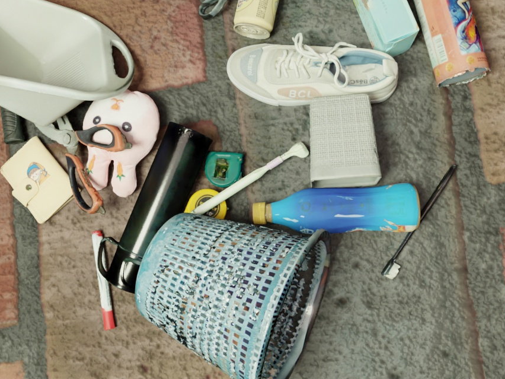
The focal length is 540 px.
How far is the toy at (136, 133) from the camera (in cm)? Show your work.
Edge pixels: (126, 90), (126, 197)
Real size across the view ≈ 15.9 cm
Size in the image = 197 - 90 = 107 px
Depth = focal length · real size / size in the image = 540 · 15.9 / 107 = 80.2 cm
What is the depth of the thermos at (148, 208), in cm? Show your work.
Edge pixels: (196, 131), (110, 283)
Real size across the view ≈ 25.0 cm
Size in the image = √((196 - 110)² + (283 - 131)²) = 175 px
Depth = focal length · real size / size in the image = 540 · 25.0 / 175 = 77.1 cm
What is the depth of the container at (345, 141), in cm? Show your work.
Edge pixels: (345, 95), (345, 187)
Real size across the view ≈ 12.5 cm
Size in the image = 187 - 95 = 92 px
Depth = focal length · real size / size in the image = 540 · 12.5 / 92 = 73.4 cm
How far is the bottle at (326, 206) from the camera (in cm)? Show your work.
Edge pixels: (252, 209), (421, 207)
Real size across the view ≈ 23.0 cm
Size in the image = √((421 - 252)² + (209 - 207)²) = 169 px
Depth = focal length · real size / size in the image = 540 · 23.0 / 169 = 73.5 cm
